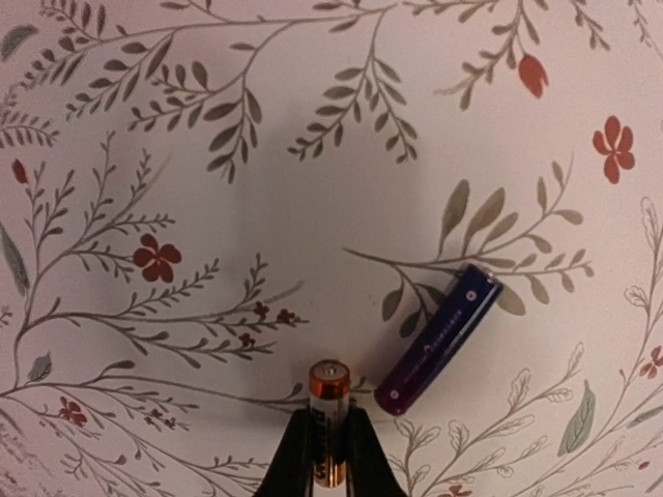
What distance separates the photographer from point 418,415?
0.304 feet

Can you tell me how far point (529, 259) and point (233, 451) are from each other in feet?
0.356

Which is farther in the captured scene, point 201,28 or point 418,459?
point 418,459

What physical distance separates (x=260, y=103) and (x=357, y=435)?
0.082 meters

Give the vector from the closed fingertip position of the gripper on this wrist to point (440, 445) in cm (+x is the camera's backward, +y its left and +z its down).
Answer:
(-0.2, -3.5, 1.1)

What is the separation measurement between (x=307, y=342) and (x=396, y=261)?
3.1cm

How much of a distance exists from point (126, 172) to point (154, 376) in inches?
2.48

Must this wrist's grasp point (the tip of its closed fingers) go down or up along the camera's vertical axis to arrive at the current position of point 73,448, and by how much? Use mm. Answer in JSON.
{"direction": "down", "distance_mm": 43}

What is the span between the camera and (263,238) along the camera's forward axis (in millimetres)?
84

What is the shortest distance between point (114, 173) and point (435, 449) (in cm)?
12.6

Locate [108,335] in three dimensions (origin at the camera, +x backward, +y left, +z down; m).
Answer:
(-0.096, 0.071, 0.030)

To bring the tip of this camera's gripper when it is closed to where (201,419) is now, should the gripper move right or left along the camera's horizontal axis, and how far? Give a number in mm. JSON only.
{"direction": "left", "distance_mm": 41}

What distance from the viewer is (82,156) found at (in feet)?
0.273

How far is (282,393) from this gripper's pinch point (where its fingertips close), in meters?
0.017

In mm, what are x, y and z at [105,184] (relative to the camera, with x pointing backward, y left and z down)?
(-84, 62, -16)

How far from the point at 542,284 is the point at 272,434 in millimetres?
90

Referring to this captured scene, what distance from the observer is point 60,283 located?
0.094 meters

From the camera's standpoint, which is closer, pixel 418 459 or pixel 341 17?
pixel 341 17

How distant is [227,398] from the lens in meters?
0.097

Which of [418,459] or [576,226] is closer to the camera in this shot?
[576,226]

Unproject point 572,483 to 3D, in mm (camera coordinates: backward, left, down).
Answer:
(-98, -100, 99)

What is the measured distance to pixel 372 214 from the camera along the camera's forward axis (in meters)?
0.081

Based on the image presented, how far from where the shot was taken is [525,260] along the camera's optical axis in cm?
8.0

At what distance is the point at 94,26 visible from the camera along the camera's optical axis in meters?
0.074

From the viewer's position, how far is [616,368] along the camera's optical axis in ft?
0.278
